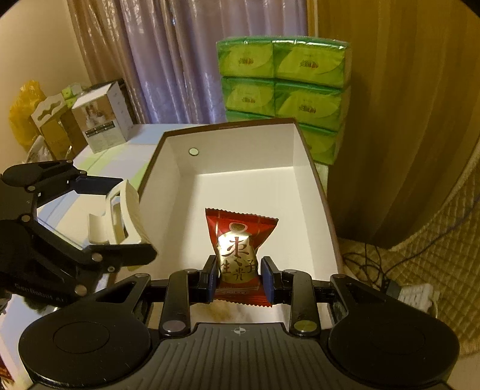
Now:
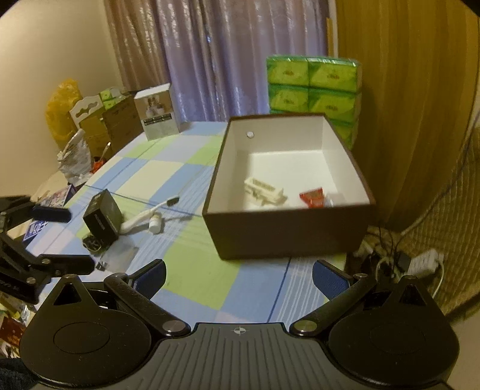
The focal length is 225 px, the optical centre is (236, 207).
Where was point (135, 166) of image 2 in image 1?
hidden
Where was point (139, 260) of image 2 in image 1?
hidden
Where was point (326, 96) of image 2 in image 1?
[299, 92]
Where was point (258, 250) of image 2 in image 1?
hidden
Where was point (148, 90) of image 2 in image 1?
[95, 92]
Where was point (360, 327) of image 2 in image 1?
on the gripper
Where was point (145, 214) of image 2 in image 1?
hidden
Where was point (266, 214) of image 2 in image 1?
hidden
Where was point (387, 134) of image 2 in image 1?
[384, 139]
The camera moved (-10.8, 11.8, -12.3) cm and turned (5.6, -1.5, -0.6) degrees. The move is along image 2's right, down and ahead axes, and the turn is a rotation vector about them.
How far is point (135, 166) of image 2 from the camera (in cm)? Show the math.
In image 1: hidden, so can't triangulate
Depth by eye ~ 68.8 cm
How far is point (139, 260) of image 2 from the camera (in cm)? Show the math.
In image 1: hidden, so can't triangulate
Depth by eye ~ 40.6 cm
